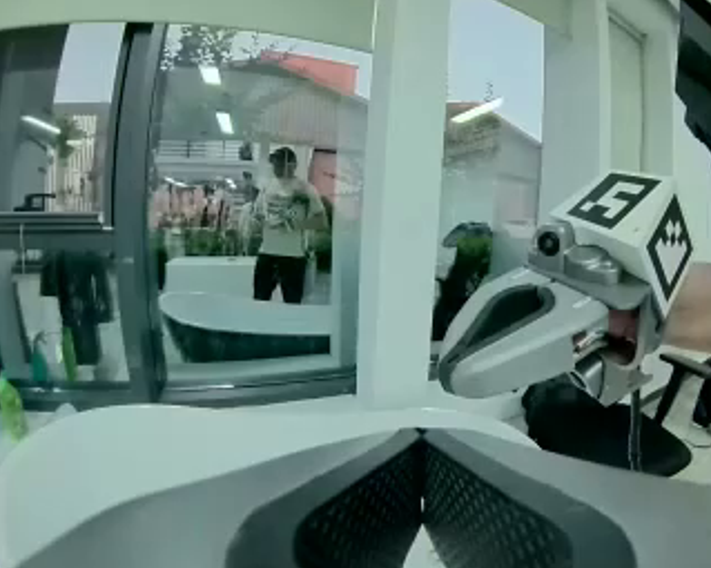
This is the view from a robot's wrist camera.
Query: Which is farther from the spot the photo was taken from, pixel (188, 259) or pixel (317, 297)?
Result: pixel (317, 297)
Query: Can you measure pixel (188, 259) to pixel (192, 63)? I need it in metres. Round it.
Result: 0.65
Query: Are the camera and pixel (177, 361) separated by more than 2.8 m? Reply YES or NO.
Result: NO.
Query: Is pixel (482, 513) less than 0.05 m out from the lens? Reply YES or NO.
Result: NO.
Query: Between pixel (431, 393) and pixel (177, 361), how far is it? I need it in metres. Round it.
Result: 0.92
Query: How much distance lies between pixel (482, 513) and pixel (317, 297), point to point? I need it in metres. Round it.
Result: 1.28
